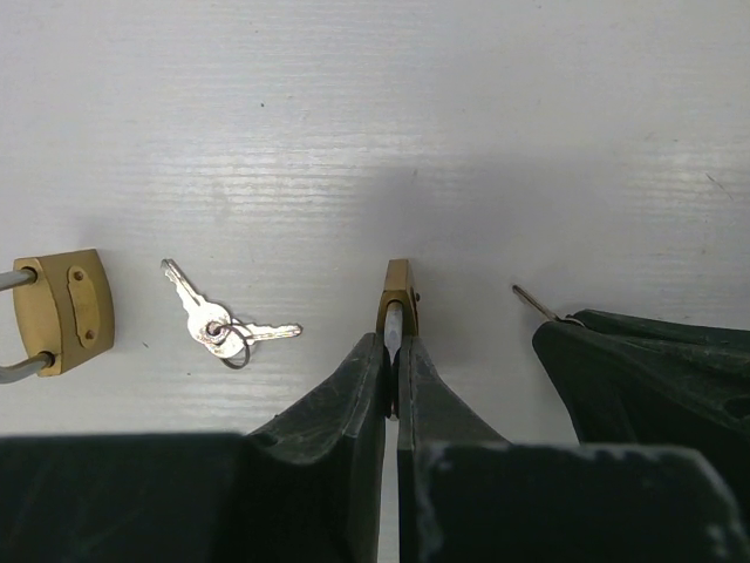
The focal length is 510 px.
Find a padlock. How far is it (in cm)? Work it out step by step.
Pixel: (63, 302)
Edges: (23, 258), (43, 376)
Span in pixels = √((43 - 23)² + (376 - 258)²) = 120 px
Physical span ≈ 3.6 cm
Distance from the camera = focal length × physical span / span in pixels = 510 × 3.6 / 120 = 15.3 cm
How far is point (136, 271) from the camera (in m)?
0.181
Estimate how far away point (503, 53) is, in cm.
17.6
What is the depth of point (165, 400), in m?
0.189
